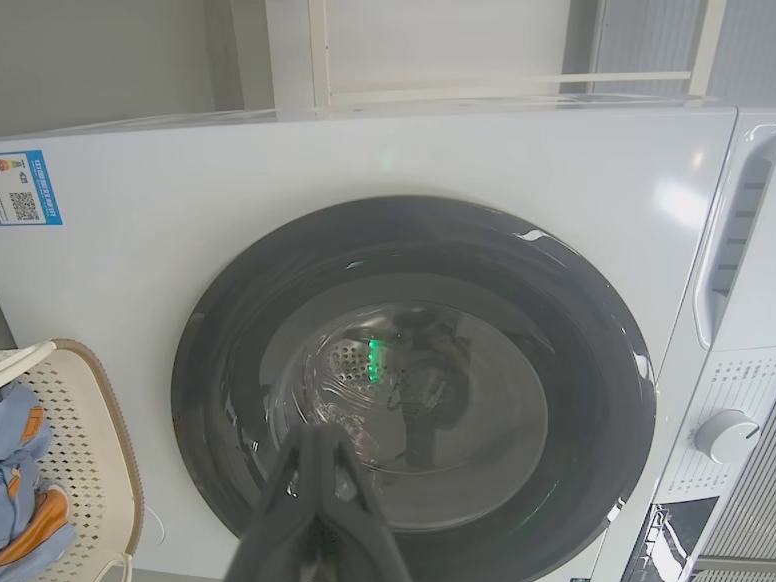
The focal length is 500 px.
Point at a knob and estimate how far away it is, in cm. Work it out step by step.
Location: (727, 434)
Edges: (710, 458), (745, 414)
Apparent size = sqrt((745 - 710)^2 + (458 - 414)^2) = 56 px
Actual size: about 5.1 cm
Distance from the camera = focal length * actual size / apparent size = 500 * 5.1 / 56 = 45.5 cm
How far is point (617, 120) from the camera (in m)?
0.351
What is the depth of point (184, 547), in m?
0.653
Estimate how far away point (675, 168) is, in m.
0.362
